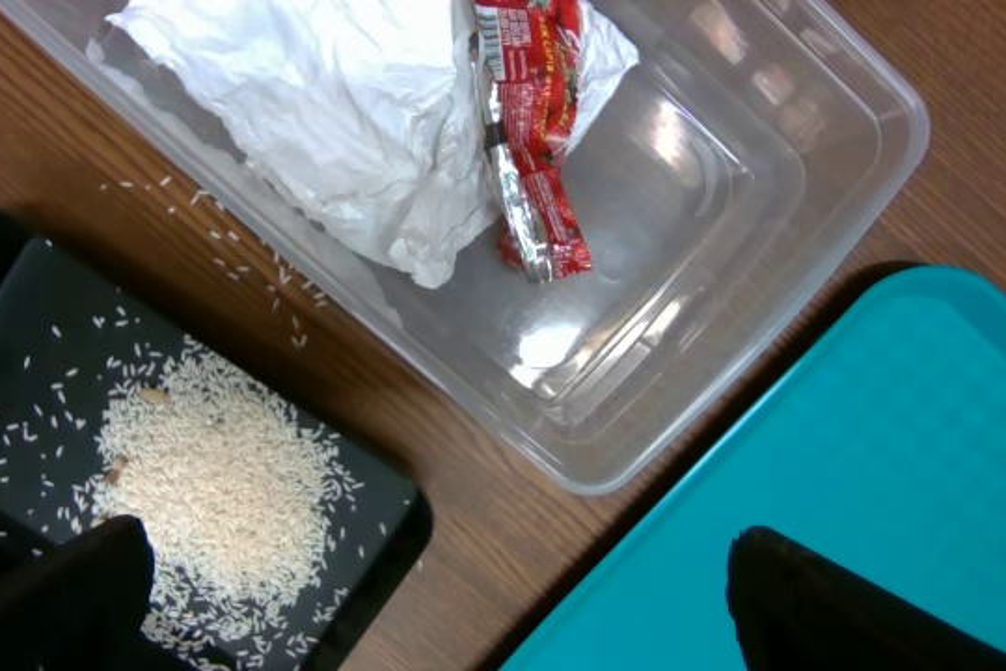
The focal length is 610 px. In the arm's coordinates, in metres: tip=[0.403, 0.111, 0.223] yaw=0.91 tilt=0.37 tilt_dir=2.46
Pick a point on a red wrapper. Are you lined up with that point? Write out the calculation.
Red wrapper: at (530, 28)
Spot straight below the gripper: (438, 365)
Offset right in the picture ≈ 0.037 m
Offset up in the picture ≈ 0.146 m
Picture right, in the arm's axes = (cos(yaw), sin(yaw)) = (cos(0.91), sin(0.91)) = (0.614, 0.790)
Picture up, in the arm's axes = (-sin(yaw), cos(yaw)) = (-0.790, 0.614)
Move = offset right × picture right + offset up × picture up = 0.037 × (0.614, 0.790) + 0.146 × (-0.790, 0.614) = (-0.093, 0.119) m
Target = tip + move = (0.403, 0.111) + (-0.093, 0.119) = (0.310, 0.230) m
Length of the move = √((-0.093)² + 0.119²) = 0.151 m
Lined up (within 0.02 m)? 0.151 ≥ 0.02, so no
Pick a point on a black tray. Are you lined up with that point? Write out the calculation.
Black tray: at (4, 287)
Spot straight below the gripper: (438, 365)
Offset right in the picture ≈ -0.230 m
Offset up in the picture ≈ 0.040 m
Picture right, in the arm's axes = (cos(yaw), sin(yaw)) = (cos(0.91), sin(0.91)) = (0.614, 0.790)
Picture up, in the arm's axes = (-sin(yaw), cos(yaw)) = (-0.790, 0.614)
Move = offset right × picture right + offset up × picture up = -0.230 × (0.614, 0.790) + 0.040 × (-0.790, 0.614) = (-0.173, -0.157) m
Target = tip + move = (0.403, 0.111) + (-0.173, -0.157) = (0.230, -0.046) m
Length of the move = √((-0.173)² + (-0.157)²) = 0.234 m
Lined up (within 0.02 m)? 0.234 ≥ 0.02, so no
